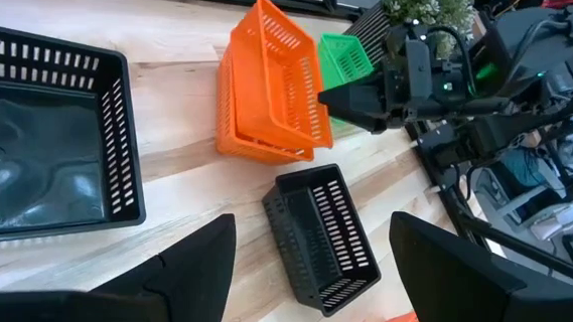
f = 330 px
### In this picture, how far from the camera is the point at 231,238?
9.5 cm

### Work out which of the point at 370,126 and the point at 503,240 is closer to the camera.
the point at 370,126

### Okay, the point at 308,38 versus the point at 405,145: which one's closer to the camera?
the point at 308,38

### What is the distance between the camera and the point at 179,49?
40.4 cm

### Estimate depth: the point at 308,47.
44.5 cm

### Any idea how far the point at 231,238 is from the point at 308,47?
39.4 cm

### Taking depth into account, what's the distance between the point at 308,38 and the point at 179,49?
16.6 cm

